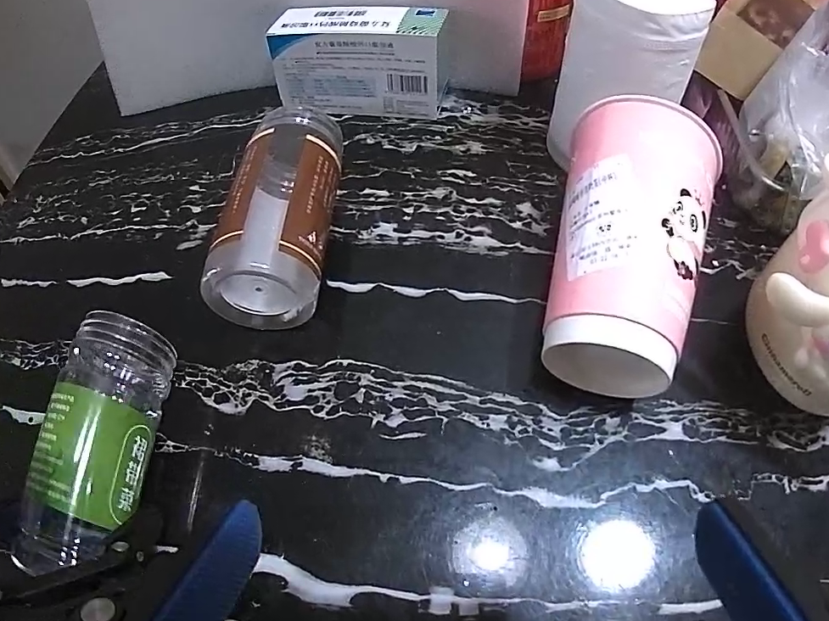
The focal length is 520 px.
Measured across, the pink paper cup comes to 69 millimetres.
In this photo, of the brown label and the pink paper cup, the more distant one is the brown label.
